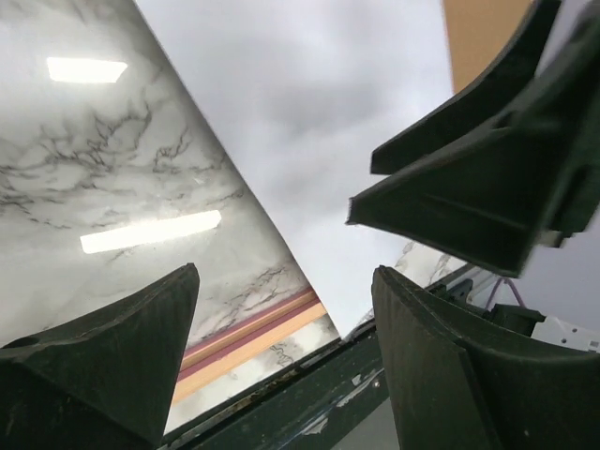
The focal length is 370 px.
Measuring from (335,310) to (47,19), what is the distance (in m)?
0.29

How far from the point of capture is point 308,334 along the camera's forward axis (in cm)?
36.0

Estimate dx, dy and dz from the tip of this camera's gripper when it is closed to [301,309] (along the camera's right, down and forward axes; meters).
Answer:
(0.005, 0.051, 0.170)

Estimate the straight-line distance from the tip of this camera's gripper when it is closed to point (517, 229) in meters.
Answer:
0.10

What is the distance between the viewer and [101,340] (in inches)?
3.05

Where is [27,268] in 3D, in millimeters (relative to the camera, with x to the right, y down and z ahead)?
(-140, 20, 185)

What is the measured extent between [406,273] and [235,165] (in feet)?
1.00

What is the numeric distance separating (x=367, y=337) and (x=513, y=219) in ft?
1.06

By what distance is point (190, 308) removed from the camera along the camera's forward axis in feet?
0.46

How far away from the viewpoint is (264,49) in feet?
0.83

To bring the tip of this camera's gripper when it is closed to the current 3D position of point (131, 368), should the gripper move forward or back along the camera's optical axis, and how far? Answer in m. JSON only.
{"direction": "back", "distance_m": 0.059}

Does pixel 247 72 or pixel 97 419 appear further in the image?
pixel 247 72

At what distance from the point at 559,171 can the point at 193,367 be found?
0.24 m

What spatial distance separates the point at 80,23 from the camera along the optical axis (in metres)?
0.18

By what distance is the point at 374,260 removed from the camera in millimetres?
403

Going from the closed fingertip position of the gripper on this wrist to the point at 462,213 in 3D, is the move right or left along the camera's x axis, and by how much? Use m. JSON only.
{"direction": "right", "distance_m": 0.078}

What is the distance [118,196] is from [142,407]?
0.474 feet

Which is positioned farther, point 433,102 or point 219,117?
point 433,102

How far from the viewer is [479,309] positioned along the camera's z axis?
54.9cm

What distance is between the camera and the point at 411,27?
1.158ft

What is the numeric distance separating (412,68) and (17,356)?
382 millimetres

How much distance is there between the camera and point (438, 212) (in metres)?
0.17

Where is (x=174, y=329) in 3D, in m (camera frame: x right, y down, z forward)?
(-0.042, 0.033, 0.121)

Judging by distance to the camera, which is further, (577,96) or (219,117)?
(219,117)

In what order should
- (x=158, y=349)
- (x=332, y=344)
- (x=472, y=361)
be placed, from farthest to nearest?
(x=332, y=344), (x=158, y=349), (x=472, y=361)

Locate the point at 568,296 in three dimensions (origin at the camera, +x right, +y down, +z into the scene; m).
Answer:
(0.531, 0.134, 0.724)

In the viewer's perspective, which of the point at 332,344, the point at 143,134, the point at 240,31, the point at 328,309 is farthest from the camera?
the point at 332,344
